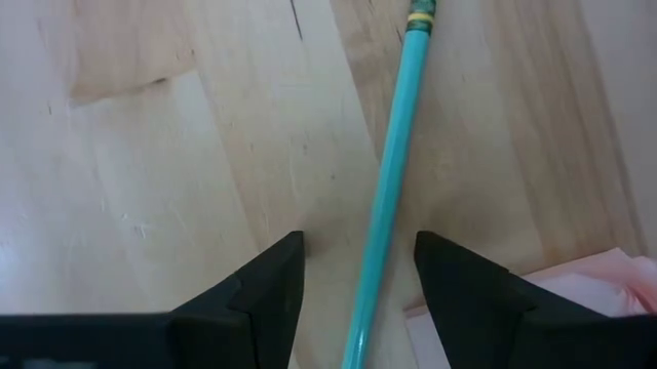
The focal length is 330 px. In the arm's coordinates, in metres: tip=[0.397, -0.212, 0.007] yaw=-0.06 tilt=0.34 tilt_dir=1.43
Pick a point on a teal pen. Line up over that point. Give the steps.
Teal pen: pixel (385, 214)
Going straight down, the gripper lands at: (362, 244)
Error right in the image ≈ 0.005 m
Error up in the image ≈ 0.011 m
Image right, in the arm's axes = (cos(yaw), sin(yaw)) = (cos(-0.06), sin(-0.06)) = (0.998, -0.060)
Image up, in the arm's axes = (-sin(yaw), cos(yaw)) = (0.060, 0.998)
Move = error right × image right + error up × image up = 0.005 × (0.998, -0.060) + 0.011 × (0.060, 0.998) = (0.006, 0.011) m
Goal = tip + move = (0.397, -0.212) + (0.006, 0.011) = (0.403, -0.201) m
Length of the move = √(0.006² + 0.011²) = 0.013 m
Lined up to begin with (within 0.02 m)? 0.013 < 0.02, so yes
